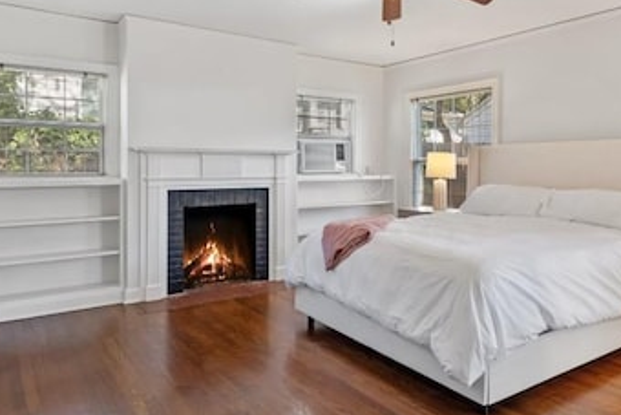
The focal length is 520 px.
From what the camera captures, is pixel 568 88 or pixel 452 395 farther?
pixel 568 88

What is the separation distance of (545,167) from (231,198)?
302 centimetres

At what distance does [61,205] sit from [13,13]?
1.62 meters

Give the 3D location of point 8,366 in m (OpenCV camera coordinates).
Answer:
(-1.73, 0.93, 3.53)

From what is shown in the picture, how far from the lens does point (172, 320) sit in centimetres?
432

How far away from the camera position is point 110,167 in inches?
202

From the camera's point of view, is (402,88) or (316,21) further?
(402,88)

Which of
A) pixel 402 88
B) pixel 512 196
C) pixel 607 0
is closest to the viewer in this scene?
pixel 607 0

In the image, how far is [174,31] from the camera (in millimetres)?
4983

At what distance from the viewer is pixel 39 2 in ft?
15.0

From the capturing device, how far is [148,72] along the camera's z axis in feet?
16.1

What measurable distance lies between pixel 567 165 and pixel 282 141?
291 cm

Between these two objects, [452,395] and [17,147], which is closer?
[452,395]

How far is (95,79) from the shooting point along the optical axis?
511 centimetres

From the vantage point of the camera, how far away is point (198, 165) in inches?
204

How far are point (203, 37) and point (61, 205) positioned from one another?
6.39ft

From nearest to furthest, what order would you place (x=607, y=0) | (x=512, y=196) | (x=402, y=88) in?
(x=607, y=0) → (x=512, y=196) → (x=402, y=88)

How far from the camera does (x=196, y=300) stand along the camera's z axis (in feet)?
16.0

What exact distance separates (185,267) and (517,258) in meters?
3.67

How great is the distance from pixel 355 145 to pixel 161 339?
3.53 meters

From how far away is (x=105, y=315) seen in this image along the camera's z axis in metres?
4.58

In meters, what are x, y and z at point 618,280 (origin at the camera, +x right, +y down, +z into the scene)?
(1.83, 0.44, 2.81)

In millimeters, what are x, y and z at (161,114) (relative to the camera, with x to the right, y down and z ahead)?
(-1292, -860, 4992)
